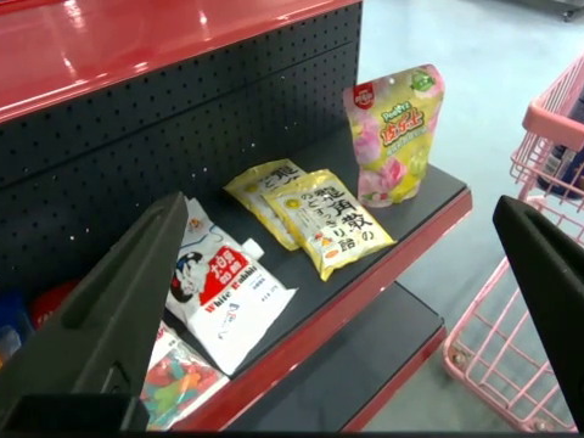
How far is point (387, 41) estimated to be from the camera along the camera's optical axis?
2.523 meters

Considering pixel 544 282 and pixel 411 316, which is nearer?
pixel 544 282

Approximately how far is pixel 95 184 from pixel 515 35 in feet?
9.172

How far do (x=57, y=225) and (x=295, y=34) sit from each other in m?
0.458

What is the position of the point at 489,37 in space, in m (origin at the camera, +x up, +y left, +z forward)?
(1.158, -1.260, 2.451)

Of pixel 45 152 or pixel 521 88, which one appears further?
pixel 521 88

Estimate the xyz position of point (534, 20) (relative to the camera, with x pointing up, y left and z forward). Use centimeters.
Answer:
(136.3, -166.2, 261.3)

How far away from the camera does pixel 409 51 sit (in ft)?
7.854

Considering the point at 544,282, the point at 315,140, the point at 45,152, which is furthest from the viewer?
the point at 315,140

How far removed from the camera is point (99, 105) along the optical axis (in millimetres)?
512

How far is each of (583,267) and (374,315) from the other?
0.879m

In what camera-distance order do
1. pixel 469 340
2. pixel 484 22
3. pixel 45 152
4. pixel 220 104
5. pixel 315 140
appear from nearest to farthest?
pixel 45 152 → pixel 220 104 → pixel 315 140 → pixel 469 340 → pixel 484 22

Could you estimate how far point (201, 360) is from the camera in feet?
1.550

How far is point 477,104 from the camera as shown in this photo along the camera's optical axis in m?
1.887

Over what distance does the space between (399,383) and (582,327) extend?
2.854ft

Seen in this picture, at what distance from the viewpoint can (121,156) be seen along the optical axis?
0.562m

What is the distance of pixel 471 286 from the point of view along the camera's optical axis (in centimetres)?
110.5

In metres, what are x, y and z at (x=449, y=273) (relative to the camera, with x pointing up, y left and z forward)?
(-0.161, -0.465, 1.135)

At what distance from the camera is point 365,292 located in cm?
57.2

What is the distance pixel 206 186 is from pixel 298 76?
0.250 m

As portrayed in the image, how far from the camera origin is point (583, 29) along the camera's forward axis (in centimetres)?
249.6

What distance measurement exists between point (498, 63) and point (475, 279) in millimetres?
1655
